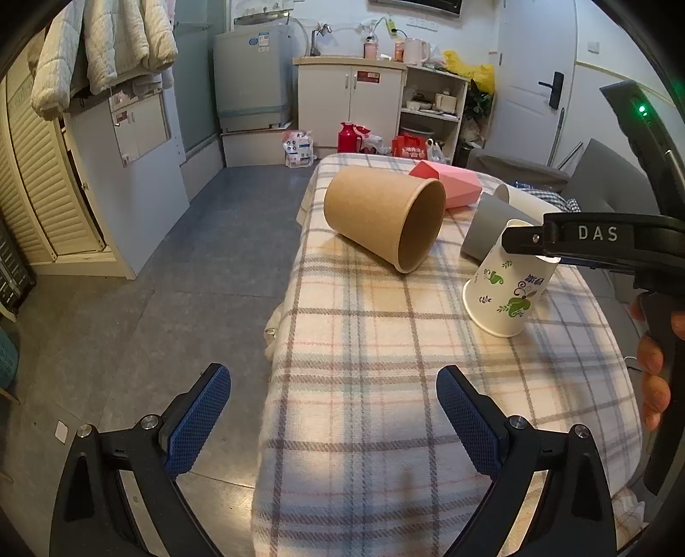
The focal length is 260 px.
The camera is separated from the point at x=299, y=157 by 164.6 centimeters.
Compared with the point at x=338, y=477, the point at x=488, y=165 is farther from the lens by 73.5 centimeters.
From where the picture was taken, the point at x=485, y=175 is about 45.6 centimeters away.
